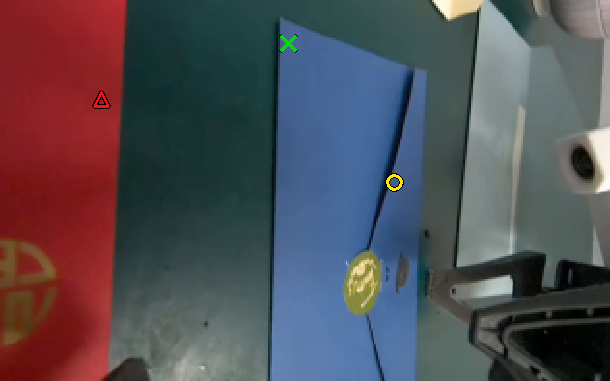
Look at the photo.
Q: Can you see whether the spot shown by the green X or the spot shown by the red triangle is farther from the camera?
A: The spot shown by the green X is further.
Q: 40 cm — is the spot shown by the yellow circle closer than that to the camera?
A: yes
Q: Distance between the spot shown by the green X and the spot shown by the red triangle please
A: Just about 7.4 cm.
